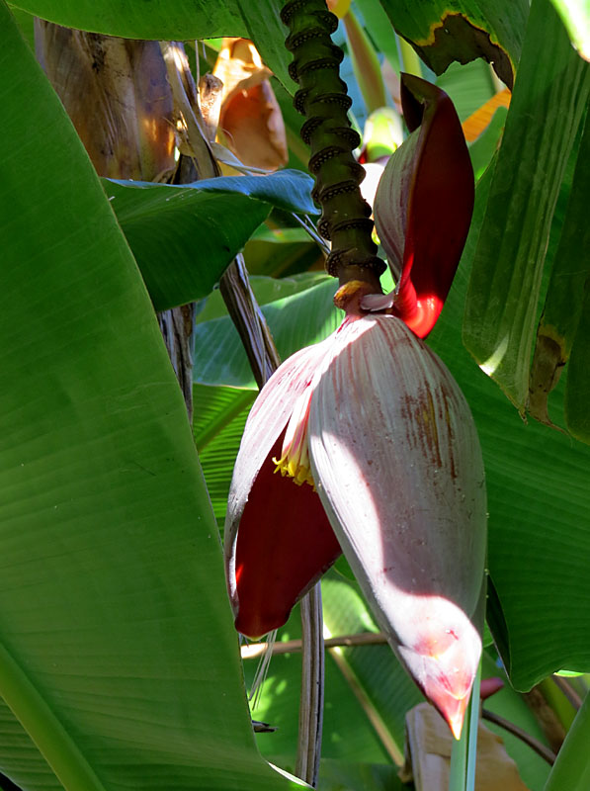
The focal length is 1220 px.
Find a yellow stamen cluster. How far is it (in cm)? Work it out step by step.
Location: (296, 444)
Edge pixels: (294, 483), (306, 388)
Span in the image = sqrt((306 - 294)**2 + (483 - 388)**2) = 96 px
Real span ~ 5.5 cm
Depth = focal length * real span / span in the image = 1220 * 5.5 / 96 = 69.9 cm
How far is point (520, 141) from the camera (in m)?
0.64
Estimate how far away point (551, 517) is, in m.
1.00
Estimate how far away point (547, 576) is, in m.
1.01
